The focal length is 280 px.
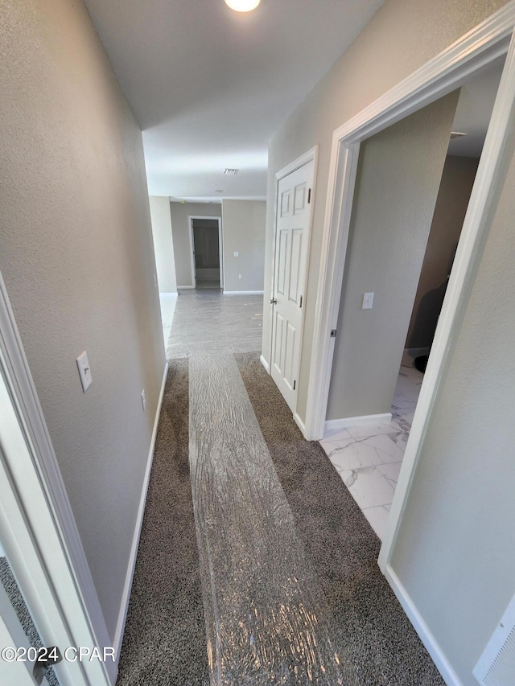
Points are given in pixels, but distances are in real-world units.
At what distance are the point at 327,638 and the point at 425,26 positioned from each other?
228cm

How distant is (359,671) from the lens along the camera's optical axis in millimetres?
1024

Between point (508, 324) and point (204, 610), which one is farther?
point (204, 610)

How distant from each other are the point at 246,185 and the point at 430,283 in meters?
3.54

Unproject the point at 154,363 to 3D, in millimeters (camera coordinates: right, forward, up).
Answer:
(-911, 2451, -184)

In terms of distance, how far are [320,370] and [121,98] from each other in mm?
2173

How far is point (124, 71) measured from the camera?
1.59 m

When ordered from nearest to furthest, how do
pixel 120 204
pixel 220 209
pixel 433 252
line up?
pixel 120 204 → pixel 433 252 → pixel 220 209

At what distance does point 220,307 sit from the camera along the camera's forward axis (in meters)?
6.24

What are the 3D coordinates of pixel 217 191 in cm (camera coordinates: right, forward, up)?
(-83, 580, 315)

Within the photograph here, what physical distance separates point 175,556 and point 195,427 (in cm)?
103

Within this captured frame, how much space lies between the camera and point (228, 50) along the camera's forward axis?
4.55 ft

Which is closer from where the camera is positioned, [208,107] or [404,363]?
[208,107]

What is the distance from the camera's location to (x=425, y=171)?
1.76 m

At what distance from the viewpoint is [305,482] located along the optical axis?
1.82 metres

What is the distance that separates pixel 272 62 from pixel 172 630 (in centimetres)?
272

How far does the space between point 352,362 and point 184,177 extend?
4.05m

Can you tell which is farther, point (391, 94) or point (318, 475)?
point (318, 475)

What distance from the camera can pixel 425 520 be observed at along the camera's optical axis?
1090 millimetres

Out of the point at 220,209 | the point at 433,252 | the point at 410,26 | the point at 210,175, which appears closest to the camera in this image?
the point at 410,26

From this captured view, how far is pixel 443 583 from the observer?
1.01 meters

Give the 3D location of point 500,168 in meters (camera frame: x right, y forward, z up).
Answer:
(0.64, 0.74, 0.46)

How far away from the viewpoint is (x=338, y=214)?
1.65 meters
